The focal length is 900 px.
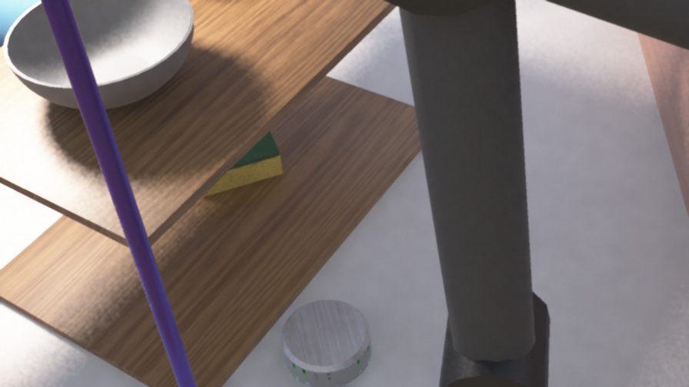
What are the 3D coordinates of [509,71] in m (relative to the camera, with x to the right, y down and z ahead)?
(0.088, -0.065, 0.484)

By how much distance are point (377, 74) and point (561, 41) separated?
9.98 inches

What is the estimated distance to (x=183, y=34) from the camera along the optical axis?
0.82 metres

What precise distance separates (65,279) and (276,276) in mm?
225

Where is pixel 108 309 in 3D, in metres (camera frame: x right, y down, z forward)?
(-0.241, 0.118, 0.923)

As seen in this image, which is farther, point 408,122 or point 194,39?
point 408,122

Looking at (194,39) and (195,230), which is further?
(195,230)

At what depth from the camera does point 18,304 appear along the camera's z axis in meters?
0.94

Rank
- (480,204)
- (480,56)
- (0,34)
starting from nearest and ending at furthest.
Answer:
(480,56)
(480,204)
(0,34)

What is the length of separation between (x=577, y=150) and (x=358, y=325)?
0.37m

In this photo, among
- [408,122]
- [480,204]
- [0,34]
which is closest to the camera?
[480,204]

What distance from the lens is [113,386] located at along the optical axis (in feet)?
2.85

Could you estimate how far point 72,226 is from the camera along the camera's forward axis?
3.317ft

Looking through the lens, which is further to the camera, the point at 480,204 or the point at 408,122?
the point at 408,122

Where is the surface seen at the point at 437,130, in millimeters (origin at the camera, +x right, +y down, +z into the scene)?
(52, -36, 507)

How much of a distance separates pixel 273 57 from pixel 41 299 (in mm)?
361

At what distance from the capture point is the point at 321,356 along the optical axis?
83.4cm

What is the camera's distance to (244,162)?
101.5 cm

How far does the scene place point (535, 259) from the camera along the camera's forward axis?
945 mm

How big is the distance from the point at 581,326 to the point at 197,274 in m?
0.40

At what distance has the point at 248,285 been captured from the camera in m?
0.93

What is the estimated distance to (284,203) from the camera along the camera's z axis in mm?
1014

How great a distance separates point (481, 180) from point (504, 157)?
0.02m
